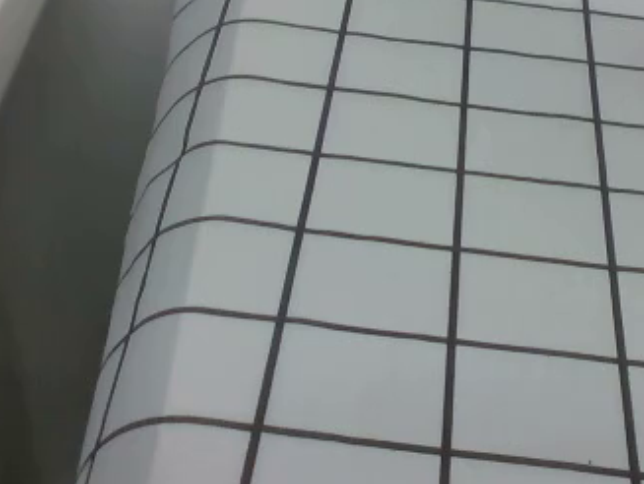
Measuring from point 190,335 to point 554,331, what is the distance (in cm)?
10.5

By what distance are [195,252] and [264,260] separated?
0.021 m

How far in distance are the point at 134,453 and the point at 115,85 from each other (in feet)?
1.219

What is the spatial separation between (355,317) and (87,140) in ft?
1.180

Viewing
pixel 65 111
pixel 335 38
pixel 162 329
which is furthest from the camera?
pixel 65 111

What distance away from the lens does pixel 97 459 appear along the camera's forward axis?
0.307 metres

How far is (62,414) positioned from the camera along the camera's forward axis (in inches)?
31.22

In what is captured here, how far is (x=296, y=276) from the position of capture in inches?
14.02

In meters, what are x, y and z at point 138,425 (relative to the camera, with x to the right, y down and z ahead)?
(-0.047, 0.047, 0.311)

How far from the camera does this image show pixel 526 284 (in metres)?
0.360

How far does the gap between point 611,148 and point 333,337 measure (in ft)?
0.468

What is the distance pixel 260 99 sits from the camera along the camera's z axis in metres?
0.425

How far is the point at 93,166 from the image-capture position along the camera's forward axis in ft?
2.223

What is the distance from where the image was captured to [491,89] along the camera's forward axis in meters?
0.441

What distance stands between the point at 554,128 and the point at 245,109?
0.111 m

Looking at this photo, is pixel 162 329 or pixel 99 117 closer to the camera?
pixel 162 329

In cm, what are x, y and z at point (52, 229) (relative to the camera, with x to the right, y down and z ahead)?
(-15.6, -0.8, 70.5)

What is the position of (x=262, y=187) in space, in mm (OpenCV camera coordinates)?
(-19, -18, 387)

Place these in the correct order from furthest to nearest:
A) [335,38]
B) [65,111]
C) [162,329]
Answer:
[65,111]
[335,38]
[162,329]

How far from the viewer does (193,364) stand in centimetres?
32.6

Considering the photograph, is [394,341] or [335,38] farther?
[335,38]

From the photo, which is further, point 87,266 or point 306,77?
point 87,266

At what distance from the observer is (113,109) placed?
654mm
